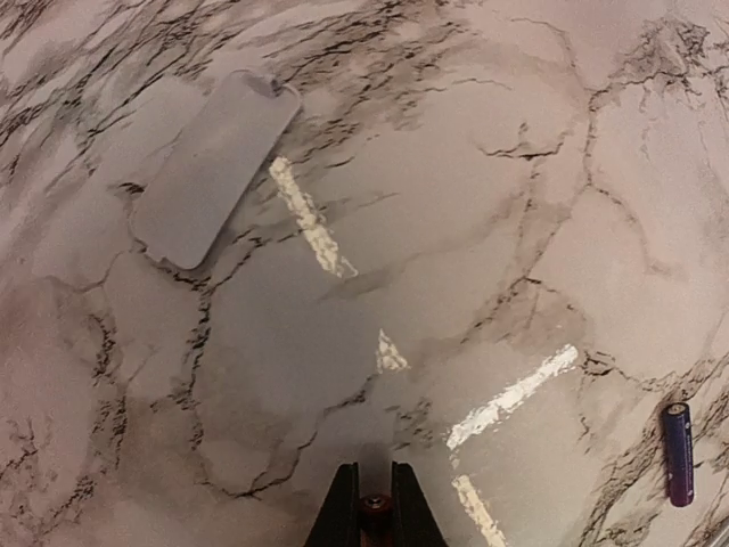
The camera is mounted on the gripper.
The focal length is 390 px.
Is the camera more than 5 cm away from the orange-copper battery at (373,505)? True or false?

True.

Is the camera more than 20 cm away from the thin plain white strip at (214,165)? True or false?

False.

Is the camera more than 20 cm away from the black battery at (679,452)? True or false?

False.

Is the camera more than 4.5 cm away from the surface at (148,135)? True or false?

True.

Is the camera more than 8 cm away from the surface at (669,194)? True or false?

True.

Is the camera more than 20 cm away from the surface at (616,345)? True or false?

False.

